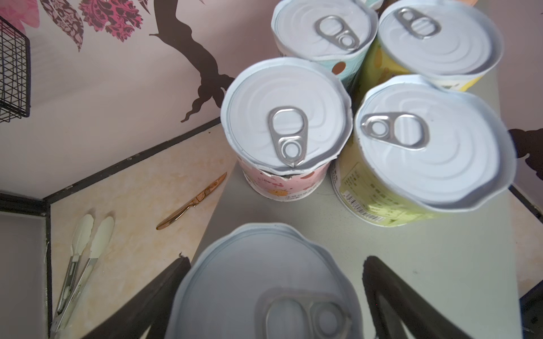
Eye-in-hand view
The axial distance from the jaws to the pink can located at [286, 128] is 4.0 cm.
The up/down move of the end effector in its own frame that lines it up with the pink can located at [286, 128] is 5.5 cm up.
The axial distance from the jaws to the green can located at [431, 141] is 3.0 cm.
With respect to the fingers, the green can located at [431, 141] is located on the right.
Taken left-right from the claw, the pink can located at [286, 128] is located 0.8 cm to the right.
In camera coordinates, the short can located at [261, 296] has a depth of 7.5 cm.
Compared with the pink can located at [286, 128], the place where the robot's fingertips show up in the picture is lower.
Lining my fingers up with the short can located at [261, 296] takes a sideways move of 0.5 cm to the left.
